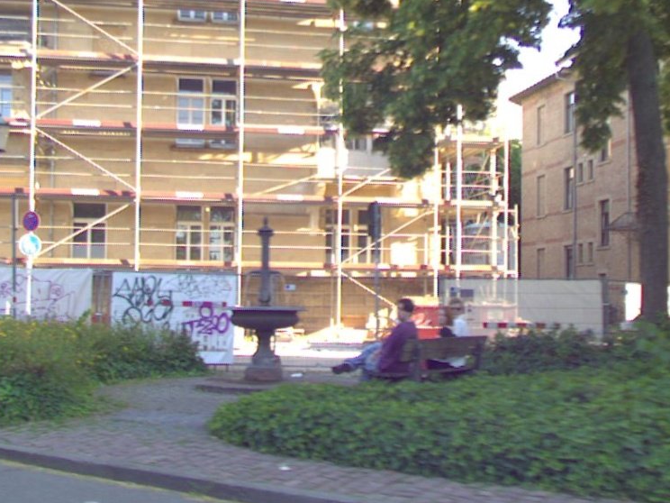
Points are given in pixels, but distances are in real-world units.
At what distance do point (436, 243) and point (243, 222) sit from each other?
21.1 ft

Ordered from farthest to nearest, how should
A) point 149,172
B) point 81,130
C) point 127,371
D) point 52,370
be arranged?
point 149,172 → point 81,130 → point 127,371 → point 52,370

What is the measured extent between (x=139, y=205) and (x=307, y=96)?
6.49 metres

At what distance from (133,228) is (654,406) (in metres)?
22.8

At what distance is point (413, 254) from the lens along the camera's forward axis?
29.7m

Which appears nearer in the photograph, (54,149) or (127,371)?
(127,371)

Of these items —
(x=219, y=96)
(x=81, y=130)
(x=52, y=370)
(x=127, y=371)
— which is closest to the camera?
(x=52, y=370)

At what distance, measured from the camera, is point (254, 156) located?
28.8 m

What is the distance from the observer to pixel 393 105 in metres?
12.8

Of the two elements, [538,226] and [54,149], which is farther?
[538,226]

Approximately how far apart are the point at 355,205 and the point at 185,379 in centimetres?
1467

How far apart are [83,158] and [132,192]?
72.8 inches

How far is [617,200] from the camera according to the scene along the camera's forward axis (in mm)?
42547

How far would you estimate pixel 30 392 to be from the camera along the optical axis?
31.7 feet

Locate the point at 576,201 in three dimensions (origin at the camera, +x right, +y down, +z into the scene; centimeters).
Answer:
(1235, -248, 4666)

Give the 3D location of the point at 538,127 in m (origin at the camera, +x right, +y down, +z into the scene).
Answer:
(11.53, -6.86, 51.91)

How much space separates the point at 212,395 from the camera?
37.7 ft

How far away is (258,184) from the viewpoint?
28.8 m

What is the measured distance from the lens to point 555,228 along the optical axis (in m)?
49.2

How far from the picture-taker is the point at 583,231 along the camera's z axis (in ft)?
150

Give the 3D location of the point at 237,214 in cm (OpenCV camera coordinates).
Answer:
(-312, -114, 2822)

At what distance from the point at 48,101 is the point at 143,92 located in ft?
9.67

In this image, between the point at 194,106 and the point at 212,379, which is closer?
the point at 212,379
